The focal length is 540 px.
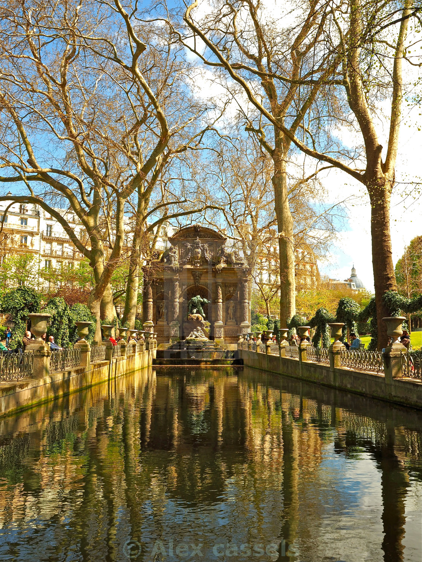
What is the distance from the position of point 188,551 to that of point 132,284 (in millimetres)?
26086

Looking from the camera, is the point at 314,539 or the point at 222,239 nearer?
the point at 314,539

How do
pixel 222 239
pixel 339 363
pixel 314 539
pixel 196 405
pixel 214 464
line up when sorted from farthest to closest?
1. pixel 222 239
2. pixel 339 363
3. pixel 196 405
4. pixel 214 464
5. pixel 314 539

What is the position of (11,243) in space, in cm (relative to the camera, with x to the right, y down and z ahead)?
(-1590, -298, 4300)

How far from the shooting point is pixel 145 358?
1118 inches

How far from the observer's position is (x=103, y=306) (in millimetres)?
27172

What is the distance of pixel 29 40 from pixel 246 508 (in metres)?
18.6

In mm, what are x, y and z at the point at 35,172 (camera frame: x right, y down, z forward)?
(-7113, -4395, 21891)

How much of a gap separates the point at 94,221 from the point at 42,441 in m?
18.0

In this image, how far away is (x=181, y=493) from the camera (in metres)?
5.32

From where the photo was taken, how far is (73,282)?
193ft

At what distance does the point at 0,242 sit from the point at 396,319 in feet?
50.3

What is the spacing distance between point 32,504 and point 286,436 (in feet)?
14.2

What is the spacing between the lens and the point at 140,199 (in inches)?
1023

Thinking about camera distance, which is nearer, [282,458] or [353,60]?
[282,458]

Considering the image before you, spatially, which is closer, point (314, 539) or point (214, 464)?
point (314, 539)

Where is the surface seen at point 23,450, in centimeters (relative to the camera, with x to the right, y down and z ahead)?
(-250, 226, 718)

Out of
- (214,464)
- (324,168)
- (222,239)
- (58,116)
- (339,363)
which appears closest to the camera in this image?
(214,464)

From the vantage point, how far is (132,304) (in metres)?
30.3

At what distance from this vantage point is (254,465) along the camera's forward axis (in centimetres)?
643

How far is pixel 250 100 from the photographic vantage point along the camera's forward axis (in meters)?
17.4

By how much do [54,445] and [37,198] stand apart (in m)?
17.5

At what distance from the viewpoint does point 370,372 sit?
529 inches
